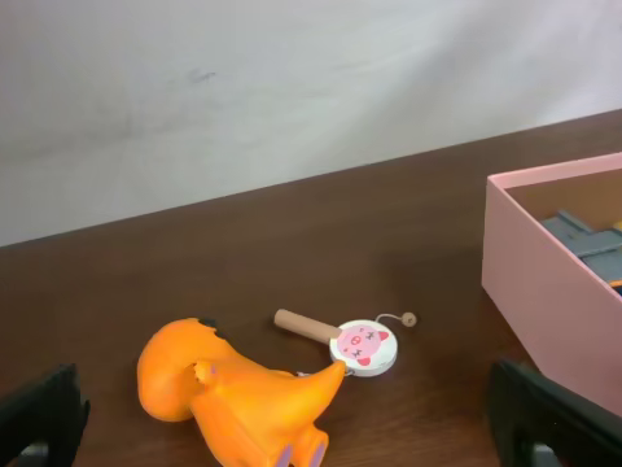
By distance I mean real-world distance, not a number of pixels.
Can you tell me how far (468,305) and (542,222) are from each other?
85 mm

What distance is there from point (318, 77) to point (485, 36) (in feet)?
0.76

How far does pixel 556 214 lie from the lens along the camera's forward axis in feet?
1.08

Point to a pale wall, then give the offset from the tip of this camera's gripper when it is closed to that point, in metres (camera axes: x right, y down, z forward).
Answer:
(263, 78), offset (-0.057, -0.239, 0.460)

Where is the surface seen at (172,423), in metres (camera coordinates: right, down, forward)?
(-0.098, 0.135, 0.293)

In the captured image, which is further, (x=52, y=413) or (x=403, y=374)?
(x=403, y=374)

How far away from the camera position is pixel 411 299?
1.210 ft

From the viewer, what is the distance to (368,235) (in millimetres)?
467

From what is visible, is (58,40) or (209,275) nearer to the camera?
(209,275)

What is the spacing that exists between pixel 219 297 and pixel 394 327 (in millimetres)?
173

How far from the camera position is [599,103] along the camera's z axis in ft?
2.11

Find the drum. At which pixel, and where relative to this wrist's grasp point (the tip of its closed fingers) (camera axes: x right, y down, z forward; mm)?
[359, 347], offset (42, 51, 222)

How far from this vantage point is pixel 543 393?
0.08 meters

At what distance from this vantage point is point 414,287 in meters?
0.38

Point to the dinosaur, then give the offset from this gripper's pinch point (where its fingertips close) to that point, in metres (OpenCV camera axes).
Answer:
(237, 395), offset (-0.035, 0.056, 0.138)

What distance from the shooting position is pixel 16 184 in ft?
1.86

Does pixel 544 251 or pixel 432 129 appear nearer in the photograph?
pixel 544 251

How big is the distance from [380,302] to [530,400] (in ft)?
0.96

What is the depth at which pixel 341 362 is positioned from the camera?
0.24m

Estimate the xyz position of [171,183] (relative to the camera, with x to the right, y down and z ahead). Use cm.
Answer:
(-20.2, -7.2, 60.0)
